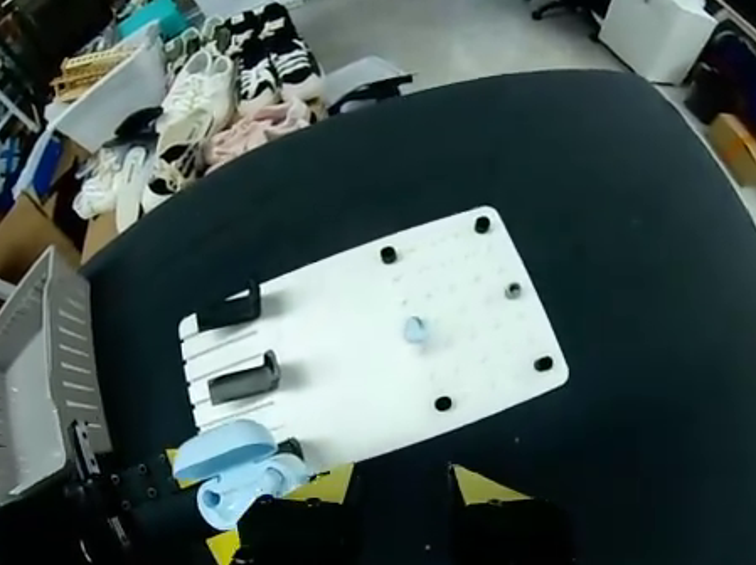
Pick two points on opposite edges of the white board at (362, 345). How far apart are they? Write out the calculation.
Real span ≈ 15.9 cm
Opposite edges: (330, 257), (400, 446)
Apparent span = √((400 − 330)² + (446 − 257)²) = 202 px
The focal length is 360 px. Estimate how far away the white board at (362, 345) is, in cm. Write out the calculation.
Distance from the camera = focal length × real span / apparent span = 360 × 15.9 / 202 = 28.3 cm
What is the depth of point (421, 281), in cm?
27.3
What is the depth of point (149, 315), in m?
0.294
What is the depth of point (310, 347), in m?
0.267
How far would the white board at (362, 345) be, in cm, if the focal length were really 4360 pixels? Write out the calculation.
Distance from the camera = focal length × real span / apparent span = 4360 × 15.9 / 202 = 343.2 cm
